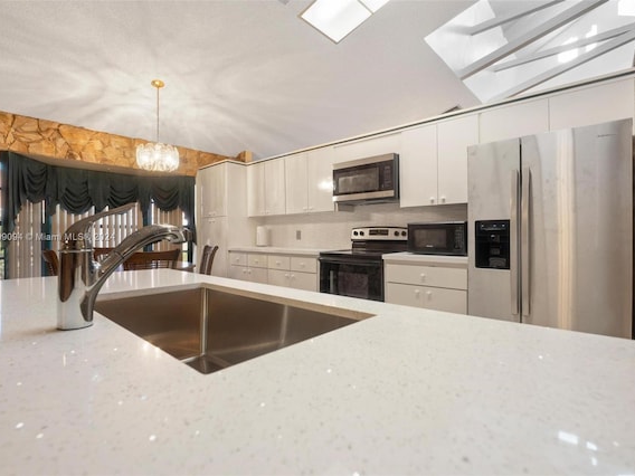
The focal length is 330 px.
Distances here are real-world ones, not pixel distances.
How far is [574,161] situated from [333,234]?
8.52 ft

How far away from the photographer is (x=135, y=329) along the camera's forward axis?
1.19 m

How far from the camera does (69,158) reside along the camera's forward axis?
440 centimetres

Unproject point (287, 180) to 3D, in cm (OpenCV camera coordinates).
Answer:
(-37, -73, 424)

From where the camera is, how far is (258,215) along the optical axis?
4699mm

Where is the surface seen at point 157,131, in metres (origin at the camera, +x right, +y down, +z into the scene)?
(-2.18, -1.46, 4.61)

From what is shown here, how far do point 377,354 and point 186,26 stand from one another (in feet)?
9.38

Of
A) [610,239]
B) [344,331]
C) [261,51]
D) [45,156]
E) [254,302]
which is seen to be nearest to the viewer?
[344,331]

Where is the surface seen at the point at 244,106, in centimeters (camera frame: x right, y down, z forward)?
(-85, -154, 392)

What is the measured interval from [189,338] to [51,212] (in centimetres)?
498

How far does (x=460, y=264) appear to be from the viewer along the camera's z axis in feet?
7.87

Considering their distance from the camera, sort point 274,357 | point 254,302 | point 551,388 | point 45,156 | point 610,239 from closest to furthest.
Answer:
point 551,388 < point 274,357 < point 254,302 < point 610,239 < point 45,156

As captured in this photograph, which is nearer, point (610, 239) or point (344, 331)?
point (344, 331)

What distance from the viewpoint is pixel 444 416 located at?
37 centimetres

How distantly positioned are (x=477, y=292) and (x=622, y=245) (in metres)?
0.83

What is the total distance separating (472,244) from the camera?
2295 mm

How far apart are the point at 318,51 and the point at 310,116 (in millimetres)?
1366

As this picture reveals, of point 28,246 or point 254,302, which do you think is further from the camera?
point 28,246

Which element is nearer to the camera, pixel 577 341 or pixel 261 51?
pixel 577 341

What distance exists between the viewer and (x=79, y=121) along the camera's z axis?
430 centimetres

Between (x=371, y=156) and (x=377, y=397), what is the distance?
3088mm

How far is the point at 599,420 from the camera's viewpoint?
0.36 metres

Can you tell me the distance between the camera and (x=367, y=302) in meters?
0.98
